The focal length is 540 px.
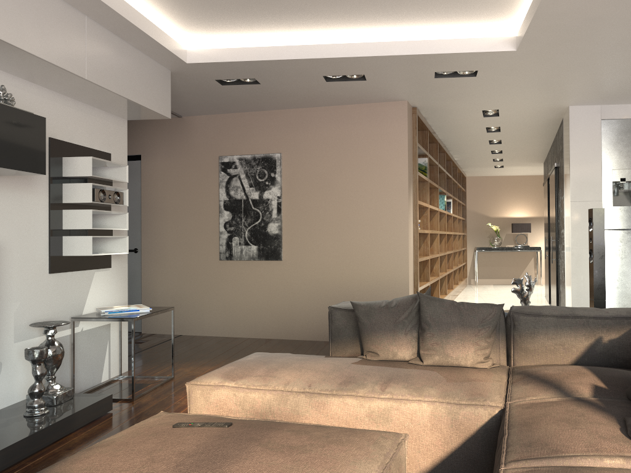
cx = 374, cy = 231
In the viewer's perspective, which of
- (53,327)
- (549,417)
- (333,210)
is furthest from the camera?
(333,210)

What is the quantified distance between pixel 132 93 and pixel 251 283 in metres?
2.62

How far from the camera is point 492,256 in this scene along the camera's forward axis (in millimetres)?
12470

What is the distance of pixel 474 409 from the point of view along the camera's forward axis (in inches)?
91.4

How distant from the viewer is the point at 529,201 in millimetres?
12405

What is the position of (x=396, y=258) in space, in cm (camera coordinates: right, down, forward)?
(22, 29, 557)

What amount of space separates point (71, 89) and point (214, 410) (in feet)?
7.90

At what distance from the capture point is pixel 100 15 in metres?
3.39

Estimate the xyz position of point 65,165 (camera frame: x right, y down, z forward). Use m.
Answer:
(-2.12, -0.45, 3.71)

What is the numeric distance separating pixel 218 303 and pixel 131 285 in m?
1.19

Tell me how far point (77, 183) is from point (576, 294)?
15.7ft

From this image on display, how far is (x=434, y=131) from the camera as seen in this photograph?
7124 millimetres

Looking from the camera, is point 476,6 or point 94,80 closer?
point 94,80

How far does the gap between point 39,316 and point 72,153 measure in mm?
1146

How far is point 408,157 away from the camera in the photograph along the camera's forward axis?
18.3ft

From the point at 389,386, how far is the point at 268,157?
12.9 feet

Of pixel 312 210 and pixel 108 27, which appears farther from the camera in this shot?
pixel 312 210

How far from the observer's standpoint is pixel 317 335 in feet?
19.0

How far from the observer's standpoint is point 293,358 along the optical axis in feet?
9.98

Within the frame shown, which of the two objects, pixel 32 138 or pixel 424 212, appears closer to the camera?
pixel 32 138

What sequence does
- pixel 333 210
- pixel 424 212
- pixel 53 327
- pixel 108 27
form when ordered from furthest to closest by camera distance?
pixel 424 212 > pixel 333 210 > pixel 108 27 > pixel 53 327

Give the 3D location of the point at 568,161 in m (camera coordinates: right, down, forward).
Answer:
(2.12, -0.76, 5.95)

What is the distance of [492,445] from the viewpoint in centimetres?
229
